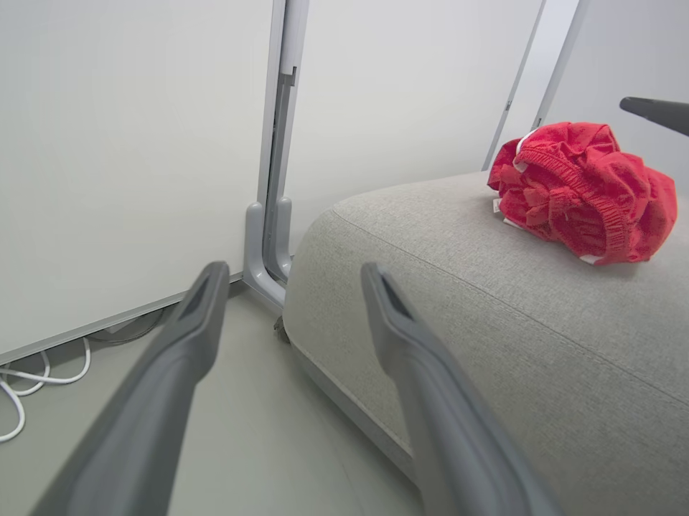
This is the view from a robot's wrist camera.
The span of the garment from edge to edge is 119 millimetres.
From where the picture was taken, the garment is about 334 millimetres away.
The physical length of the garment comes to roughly 191 millimetres.
